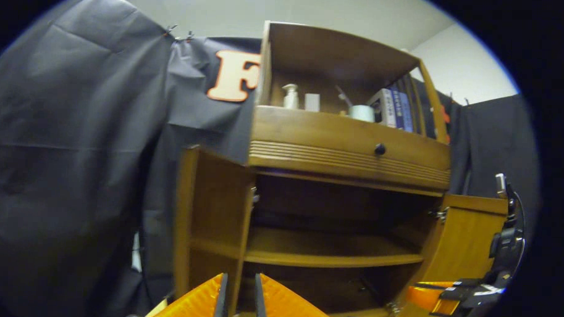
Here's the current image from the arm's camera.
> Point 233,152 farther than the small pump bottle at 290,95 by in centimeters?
about 10.7 centimetres
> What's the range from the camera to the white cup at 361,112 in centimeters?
about 56.8 centimetres
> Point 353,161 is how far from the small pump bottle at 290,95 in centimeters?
about 39.2 centimetres
